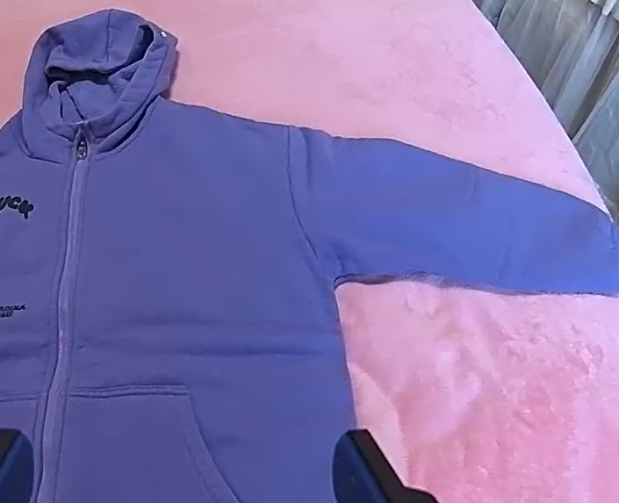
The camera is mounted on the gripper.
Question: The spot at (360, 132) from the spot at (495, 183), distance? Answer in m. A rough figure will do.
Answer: roughly 0.17 metres

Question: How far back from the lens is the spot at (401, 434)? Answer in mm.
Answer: roughly 430 millimetres

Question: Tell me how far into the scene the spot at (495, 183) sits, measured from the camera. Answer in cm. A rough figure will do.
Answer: roughly 58 centimetres

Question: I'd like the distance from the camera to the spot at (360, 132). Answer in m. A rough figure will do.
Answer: roughly 0.62 metres

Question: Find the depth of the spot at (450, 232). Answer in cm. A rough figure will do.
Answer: roughly 54 centimetres

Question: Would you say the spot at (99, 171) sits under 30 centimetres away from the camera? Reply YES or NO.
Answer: NO

